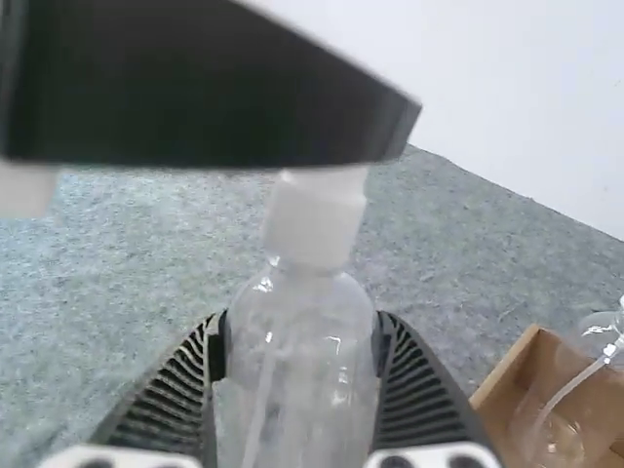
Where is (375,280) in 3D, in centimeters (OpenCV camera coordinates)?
(3.9, 3.2, 31.3)

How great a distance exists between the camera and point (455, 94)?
429mm

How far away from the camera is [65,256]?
317 millimetres

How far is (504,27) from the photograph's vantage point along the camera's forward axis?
0.380m

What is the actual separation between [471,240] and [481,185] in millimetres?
84

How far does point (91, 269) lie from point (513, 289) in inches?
11.75

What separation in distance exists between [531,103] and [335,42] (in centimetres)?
23.2

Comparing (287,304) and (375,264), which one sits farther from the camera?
(375,264)

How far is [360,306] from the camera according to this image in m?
0.120

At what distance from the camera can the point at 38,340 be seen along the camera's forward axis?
267mm

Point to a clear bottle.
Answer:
(297,332)

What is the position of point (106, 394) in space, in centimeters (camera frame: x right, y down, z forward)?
(-11.8, 8.8, 24.5)

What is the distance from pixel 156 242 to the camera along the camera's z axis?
330mm

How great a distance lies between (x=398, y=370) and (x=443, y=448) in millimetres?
26

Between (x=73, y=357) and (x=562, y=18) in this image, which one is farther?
(x=562, y=18)

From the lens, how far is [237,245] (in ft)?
1.090

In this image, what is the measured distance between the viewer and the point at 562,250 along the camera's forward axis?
1.153ft

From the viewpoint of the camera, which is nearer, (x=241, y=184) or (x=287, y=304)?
(x=287, y=304)
